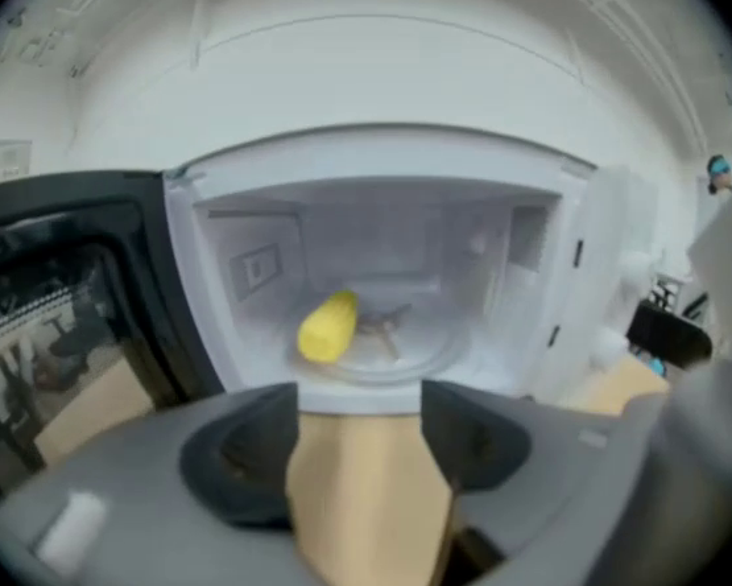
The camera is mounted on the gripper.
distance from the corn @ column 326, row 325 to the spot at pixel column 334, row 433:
111 mm
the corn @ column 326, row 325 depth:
186 mm
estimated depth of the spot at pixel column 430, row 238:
380 mm
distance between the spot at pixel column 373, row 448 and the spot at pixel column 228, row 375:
154 mm
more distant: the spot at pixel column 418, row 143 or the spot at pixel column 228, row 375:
the spot at pixel column 228, row 375
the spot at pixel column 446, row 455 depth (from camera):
65 mm
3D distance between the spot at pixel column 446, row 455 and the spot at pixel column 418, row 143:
157 mm
